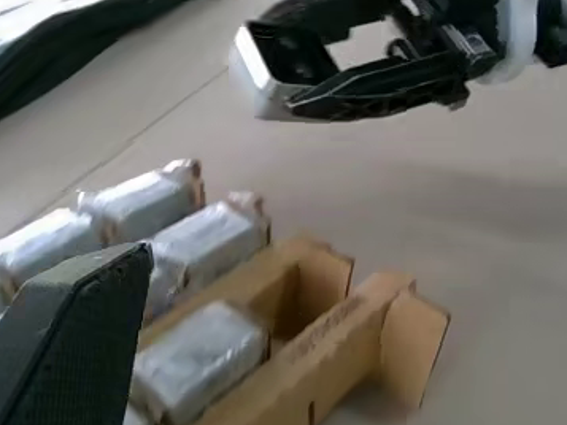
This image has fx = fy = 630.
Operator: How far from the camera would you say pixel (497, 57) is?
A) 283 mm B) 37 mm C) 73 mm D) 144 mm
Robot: A
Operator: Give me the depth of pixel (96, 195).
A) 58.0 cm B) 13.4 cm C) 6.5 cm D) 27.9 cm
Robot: D
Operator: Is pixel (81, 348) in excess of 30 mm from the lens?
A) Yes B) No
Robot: A
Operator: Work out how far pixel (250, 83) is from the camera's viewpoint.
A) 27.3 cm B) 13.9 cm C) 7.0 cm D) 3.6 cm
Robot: A
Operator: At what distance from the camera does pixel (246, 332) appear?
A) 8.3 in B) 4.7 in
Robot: A
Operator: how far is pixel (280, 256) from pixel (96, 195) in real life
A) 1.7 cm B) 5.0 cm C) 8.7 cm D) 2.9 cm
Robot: C
